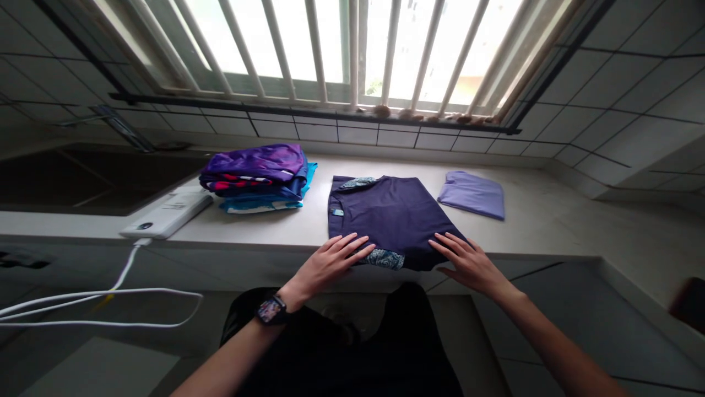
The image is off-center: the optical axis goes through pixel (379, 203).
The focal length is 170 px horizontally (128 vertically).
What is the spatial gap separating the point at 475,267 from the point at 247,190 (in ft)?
1.642

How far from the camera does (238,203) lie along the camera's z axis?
38.7 centimetres

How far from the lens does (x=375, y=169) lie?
27.21 inches

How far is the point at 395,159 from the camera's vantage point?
2.552 ft

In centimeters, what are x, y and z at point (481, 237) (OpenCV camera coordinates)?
(25.0, 11.0, 42.3)

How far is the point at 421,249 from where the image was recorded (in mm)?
361

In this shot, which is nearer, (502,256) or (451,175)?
(502,256)

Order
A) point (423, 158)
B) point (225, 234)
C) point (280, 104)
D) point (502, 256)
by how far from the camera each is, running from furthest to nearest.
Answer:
point (423, 158)
point (280, 104)
point (502, 256)
point (225, 234)

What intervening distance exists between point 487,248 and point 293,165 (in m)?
0.521

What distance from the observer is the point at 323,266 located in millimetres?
309

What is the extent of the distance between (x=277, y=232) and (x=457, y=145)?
0.720 meters

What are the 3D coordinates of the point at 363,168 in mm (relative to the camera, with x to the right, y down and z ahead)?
(-64, -189, 700)

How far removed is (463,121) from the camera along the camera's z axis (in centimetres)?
59.4

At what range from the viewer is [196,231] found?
358mm

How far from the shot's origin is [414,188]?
524 millimetres

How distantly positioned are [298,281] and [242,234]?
0.186m

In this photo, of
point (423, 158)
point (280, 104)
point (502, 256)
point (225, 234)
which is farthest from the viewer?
point (423, 158)

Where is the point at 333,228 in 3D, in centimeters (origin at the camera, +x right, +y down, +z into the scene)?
(-10.1, 7.3, 38.4)

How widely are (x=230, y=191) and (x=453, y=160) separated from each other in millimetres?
787

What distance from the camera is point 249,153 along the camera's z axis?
43.5 centimetres

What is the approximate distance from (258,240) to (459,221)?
47.0 centimetres

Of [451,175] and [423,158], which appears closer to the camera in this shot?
[451,175]
